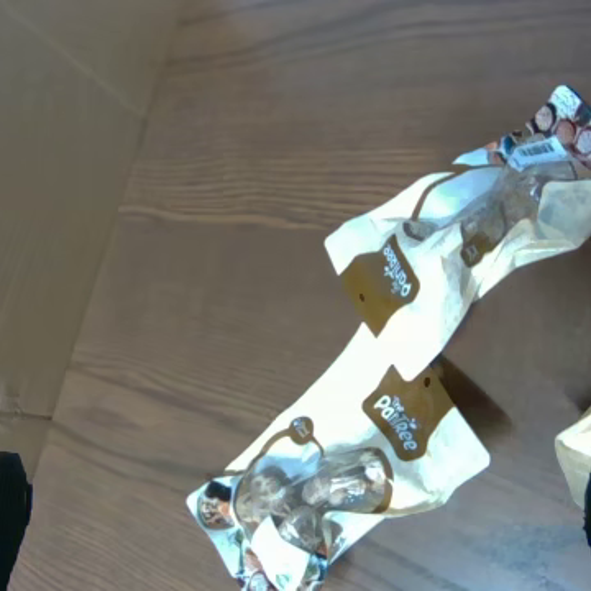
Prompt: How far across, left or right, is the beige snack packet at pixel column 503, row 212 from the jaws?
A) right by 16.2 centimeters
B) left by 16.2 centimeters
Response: A

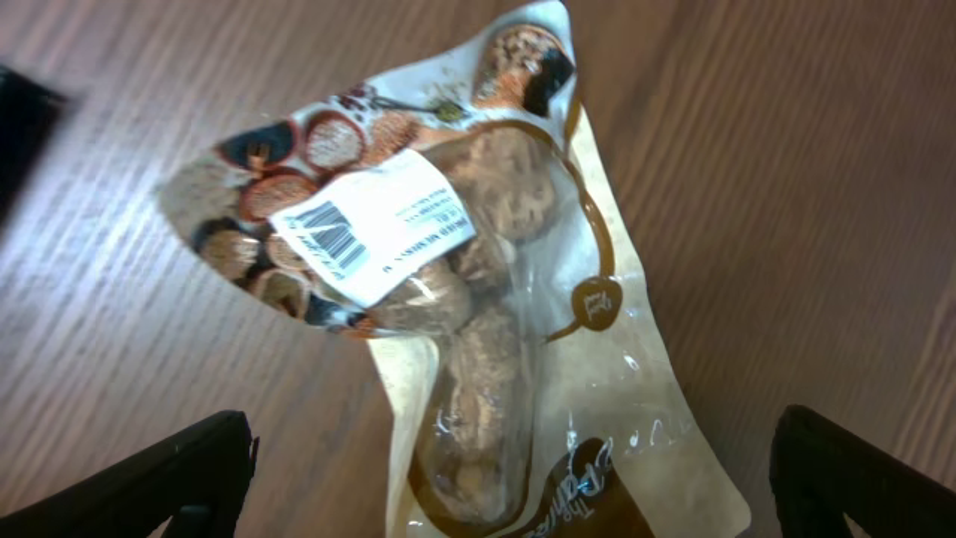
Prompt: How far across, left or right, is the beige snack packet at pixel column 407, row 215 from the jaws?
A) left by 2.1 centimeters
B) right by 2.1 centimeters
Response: A

